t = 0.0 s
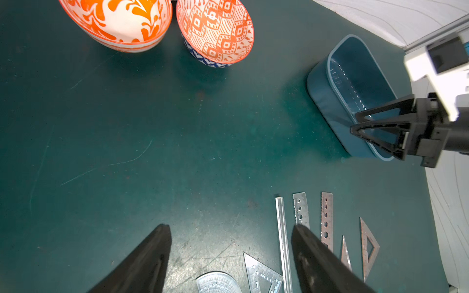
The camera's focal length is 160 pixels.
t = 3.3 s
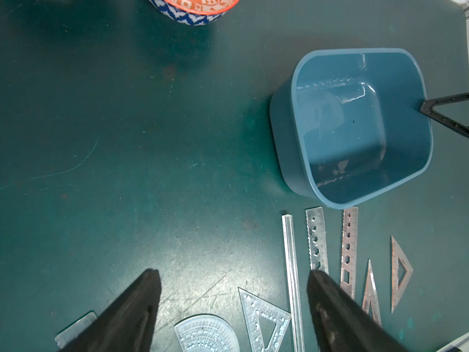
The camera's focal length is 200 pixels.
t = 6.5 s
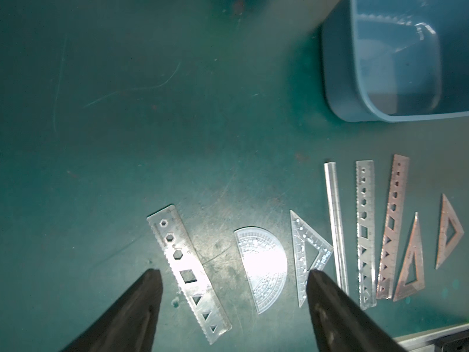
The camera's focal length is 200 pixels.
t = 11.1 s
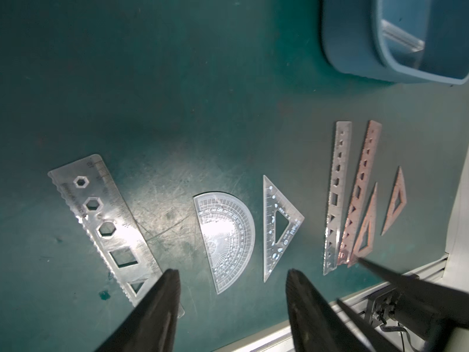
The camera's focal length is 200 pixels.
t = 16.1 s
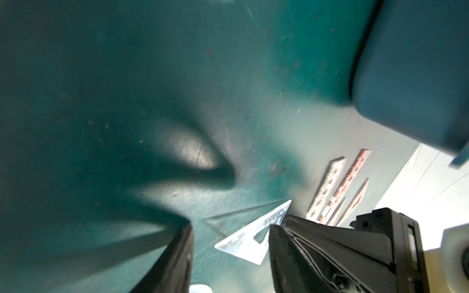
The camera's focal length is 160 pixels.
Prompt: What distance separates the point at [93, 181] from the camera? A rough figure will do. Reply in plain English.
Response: The point at [93, 181] appears at a camera distance of 57 millimetres.

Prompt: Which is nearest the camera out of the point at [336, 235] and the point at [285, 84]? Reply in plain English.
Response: Between the point at [336, 235] and the point at [285, 84], the lens is nearest to the point at [285, 84].

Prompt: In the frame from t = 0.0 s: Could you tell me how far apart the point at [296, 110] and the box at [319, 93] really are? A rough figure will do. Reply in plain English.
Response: The point at [296, 110] and the box at [319, 93] are 54 millimetres apart.

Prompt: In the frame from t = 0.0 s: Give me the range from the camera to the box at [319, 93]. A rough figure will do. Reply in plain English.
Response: The box at [319, 93] appears at a camera distance of 337 millimetres.

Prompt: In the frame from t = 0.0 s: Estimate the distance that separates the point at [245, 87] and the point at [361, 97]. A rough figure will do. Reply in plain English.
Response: The vector from the point at [245, 87] to the point at [361, 97] has a length of 328 millimetres.

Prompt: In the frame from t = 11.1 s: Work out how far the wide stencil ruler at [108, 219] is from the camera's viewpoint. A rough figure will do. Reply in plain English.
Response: The camera sees the wide stencil ruler at [108, 219] at a depth of 148 millimetres.

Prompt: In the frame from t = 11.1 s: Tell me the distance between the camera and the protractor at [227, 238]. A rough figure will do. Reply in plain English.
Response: The range from the camera to the protractor at [227, 238] is 202 millimetres.

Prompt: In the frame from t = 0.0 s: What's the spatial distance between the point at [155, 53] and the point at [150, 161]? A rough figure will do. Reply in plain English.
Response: The distance from the point at [155, 53] to the point at [150, 161] is 155 millimetres.

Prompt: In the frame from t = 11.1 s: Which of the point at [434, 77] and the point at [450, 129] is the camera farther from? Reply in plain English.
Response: Of the point at [434, 77] and the point at [450, 129], the more remote from the camera is the point at [450, 129].

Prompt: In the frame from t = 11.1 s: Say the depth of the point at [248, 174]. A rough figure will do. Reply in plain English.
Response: The camera sees the point at [248, 174] at a depth of 199 millimetres.

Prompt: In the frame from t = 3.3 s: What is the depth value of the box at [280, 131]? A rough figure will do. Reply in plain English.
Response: The box at [280, 131] lies at roughly 227 millimetres from the camera.

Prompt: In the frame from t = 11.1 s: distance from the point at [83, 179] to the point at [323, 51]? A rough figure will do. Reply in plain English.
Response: A string stretched from the point at [83, 179] to the point at [323, 51] would measure 254 millimetres.

